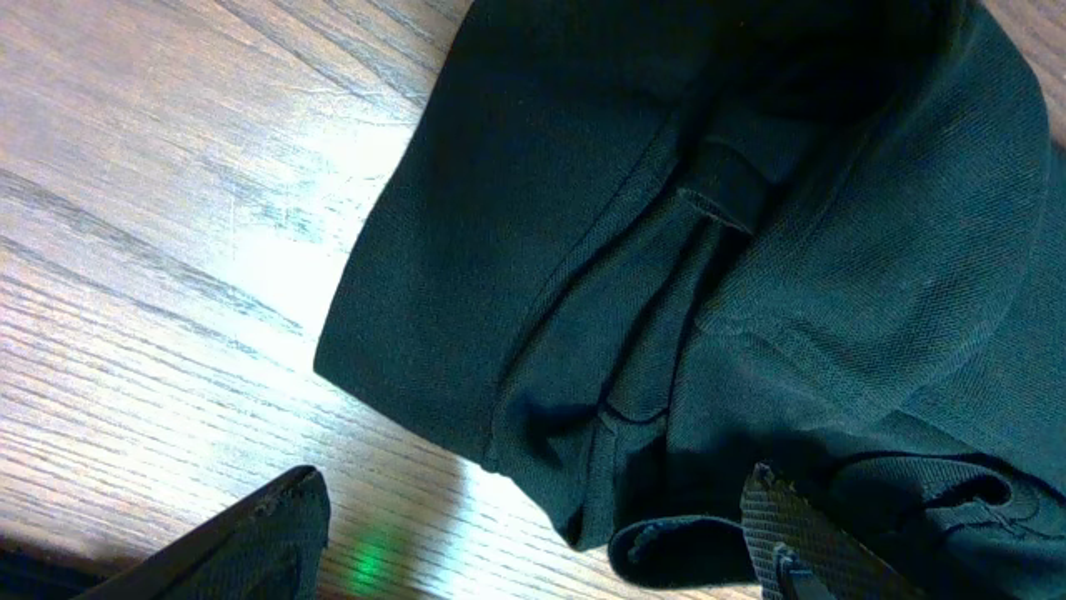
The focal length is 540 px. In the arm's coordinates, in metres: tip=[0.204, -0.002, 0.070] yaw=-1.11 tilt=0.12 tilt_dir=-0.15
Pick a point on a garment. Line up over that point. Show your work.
Garment: at (705, 272)
Where the gripper would land: (517, 327)
Error right in the picture ≈ 0.051 m
Error up in the picture ≈ 0.020 m
Picture right, in the arm's axes = (cos(yaw), sin(yaw)) = (cos(-1.11), sin(-1.11)) = (0.445, -0.896)
Picture up, in the arm's axes = (-sin(yaw), cos(yaw)) = (0.896, 0.445)
Move = error right × picture right + error up × picture up = 0.051 × (0.445, -0.896) + 0.020 × (0.896, 0.445) = (0.041, -0.037) m
New position = tip + move = (0.204, -0.002) + (0.041, -0.037) = (0.245, -0.039) m
Length of the move = √(0.041² + (-0.037)²) = 0.055 m
Lined up already (within 0.02 m)? 0.055 ≥ 0.02, so no
